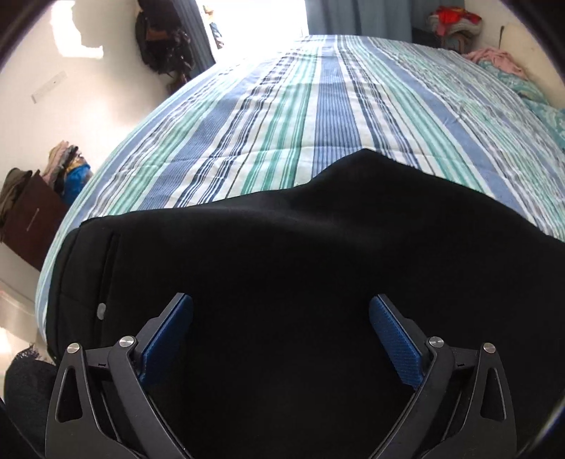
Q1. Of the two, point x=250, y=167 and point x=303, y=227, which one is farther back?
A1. point x=250, y=167

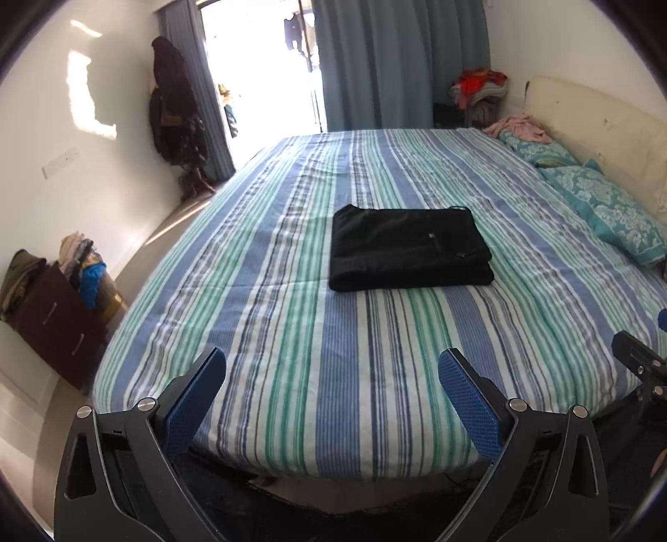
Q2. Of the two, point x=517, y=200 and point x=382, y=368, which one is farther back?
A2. point x=517, y=200

